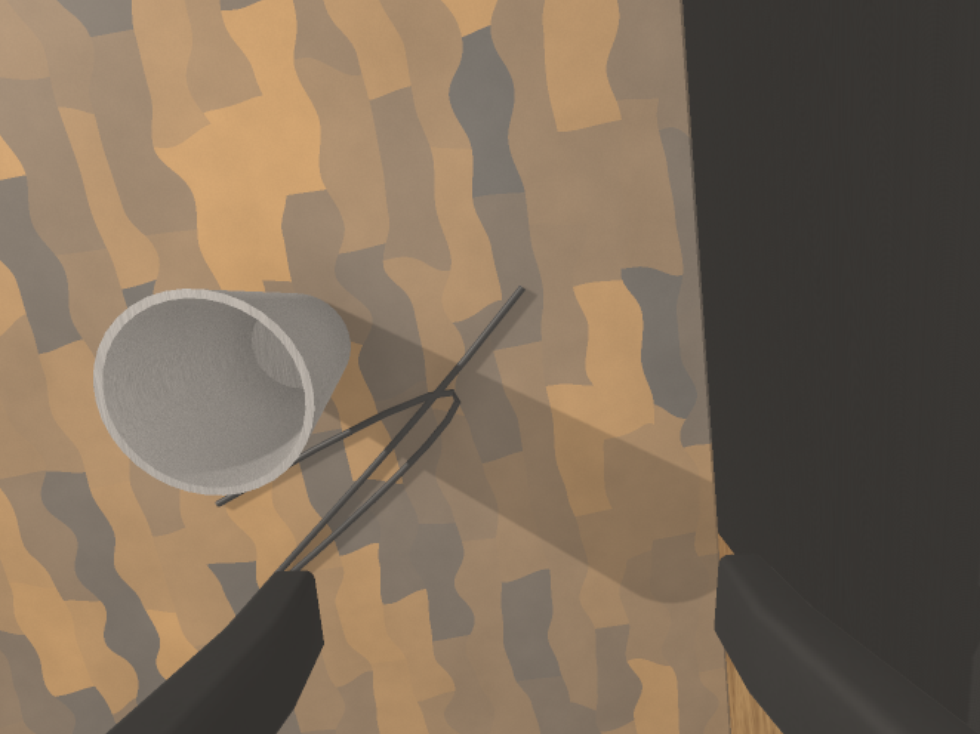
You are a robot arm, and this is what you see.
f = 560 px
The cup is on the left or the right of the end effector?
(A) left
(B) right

(A)

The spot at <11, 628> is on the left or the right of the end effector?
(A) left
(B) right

(A)

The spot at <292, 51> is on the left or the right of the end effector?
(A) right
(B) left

(B)

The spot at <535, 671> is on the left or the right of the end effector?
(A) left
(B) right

(B)

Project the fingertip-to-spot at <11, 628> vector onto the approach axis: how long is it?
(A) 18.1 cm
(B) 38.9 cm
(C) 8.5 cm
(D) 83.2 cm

(A)

